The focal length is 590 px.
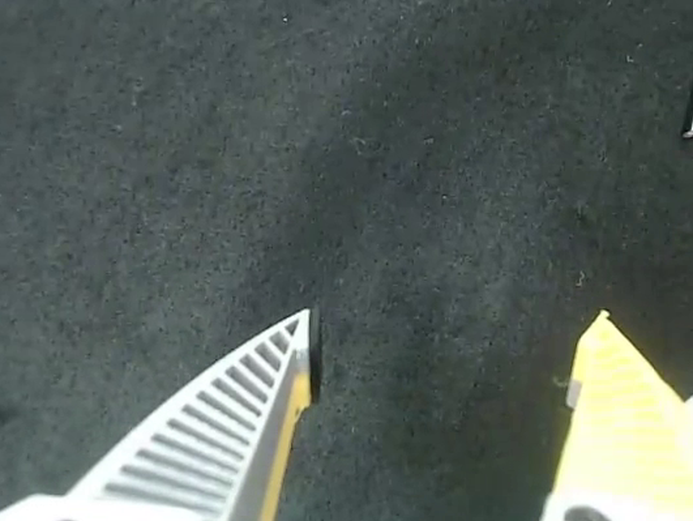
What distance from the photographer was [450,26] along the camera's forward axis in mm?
185

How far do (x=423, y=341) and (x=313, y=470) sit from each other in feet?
0.156

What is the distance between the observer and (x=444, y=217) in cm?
17.9

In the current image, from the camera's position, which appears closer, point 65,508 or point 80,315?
point 65,508

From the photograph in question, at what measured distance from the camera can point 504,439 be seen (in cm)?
17.3

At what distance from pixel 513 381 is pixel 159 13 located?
15.4 cm

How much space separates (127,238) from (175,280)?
1.9 cm

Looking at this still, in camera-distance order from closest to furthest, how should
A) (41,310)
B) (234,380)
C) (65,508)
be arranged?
(65,508), (234,380), (41,310)

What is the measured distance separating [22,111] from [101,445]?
0.100 meters

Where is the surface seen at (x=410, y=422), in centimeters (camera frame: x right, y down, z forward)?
(1.8, 4.6, 17.2)

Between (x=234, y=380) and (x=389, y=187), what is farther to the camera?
(x=389, y=187)

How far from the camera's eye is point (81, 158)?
17.6 centimetres

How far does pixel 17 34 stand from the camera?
0.586 ft

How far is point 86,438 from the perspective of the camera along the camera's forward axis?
0.551 ft

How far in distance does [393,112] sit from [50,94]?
10.4 cm

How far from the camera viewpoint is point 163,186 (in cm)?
17.6

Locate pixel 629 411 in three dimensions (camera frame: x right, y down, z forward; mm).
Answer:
(46, 24, 98)

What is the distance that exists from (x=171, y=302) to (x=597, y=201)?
0.131 m

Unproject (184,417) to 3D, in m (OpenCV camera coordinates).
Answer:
(-0.026, 0.025, 0.098)

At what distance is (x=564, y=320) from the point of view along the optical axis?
7.00 inches

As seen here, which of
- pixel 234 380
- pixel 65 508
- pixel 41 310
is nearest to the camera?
pixel 65 508

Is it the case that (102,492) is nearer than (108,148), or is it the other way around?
(102,492)

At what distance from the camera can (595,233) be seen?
0.594 ft
